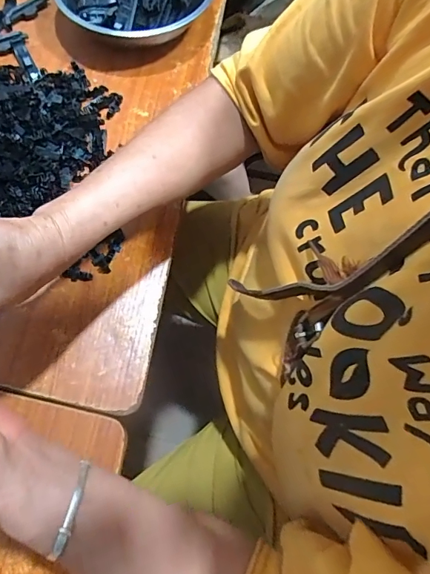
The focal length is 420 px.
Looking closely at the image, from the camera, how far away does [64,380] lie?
0.373m

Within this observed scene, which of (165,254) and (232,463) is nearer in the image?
(165,254)

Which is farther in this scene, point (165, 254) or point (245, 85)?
point (165, 254)

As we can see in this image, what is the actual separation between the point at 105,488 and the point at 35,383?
5.06 inches

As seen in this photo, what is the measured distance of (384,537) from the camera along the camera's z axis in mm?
236

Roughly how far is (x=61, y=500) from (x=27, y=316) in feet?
0.583

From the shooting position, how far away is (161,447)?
2.962 feet

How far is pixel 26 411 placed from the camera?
361 mm

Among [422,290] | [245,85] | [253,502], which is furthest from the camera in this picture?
[253,502]

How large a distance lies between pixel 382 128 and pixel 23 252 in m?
0.227

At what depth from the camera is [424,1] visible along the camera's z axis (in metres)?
0.215

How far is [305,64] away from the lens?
0.286 metres

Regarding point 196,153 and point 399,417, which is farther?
point 196,153

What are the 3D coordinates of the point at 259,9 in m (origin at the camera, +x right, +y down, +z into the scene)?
(0.070, -0.466, 0.670)

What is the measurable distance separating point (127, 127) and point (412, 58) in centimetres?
32.6

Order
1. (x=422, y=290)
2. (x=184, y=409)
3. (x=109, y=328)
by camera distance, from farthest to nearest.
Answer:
(x=184, y=409) > (x=109, y=328) > (x=422, y=290)

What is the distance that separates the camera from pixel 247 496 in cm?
45.5

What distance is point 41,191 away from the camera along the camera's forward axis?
0.406m

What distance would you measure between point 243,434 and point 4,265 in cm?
29.9

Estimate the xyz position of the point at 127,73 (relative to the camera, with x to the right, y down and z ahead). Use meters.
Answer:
(-0.112, -0.272, 0.492)

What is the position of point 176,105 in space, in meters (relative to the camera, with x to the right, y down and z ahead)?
(-0.034, -0.155, 0.339)

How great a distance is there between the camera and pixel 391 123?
0.771 feet

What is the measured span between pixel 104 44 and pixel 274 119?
0.311m
